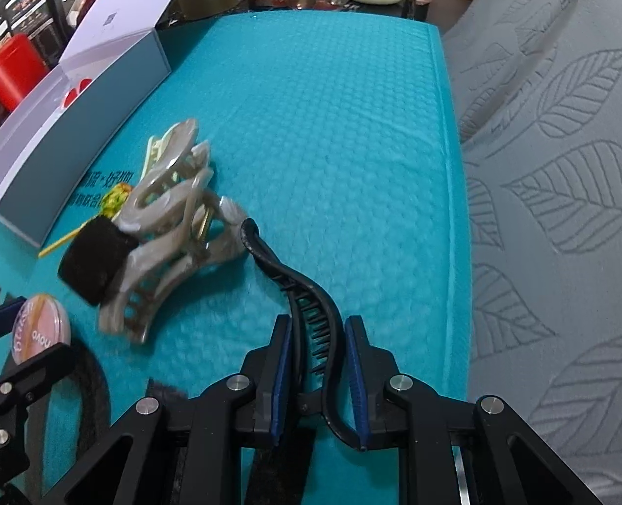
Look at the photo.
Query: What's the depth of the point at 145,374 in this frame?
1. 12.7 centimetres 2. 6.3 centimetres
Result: 1.
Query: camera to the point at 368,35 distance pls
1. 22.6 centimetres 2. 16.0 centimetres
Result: 1.
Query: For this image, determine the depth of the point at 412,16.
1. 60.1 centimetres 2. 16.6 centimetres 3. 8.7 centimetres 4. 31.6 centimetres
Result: 4.
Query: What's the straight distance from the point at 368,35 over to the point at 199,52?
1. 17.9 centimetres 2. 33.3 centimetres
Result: 1.
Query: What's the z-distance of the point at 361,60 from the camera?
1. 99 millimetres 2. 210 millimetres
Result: 2.
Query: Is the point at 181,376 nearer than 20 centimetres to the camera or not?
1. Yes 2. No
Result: 1.
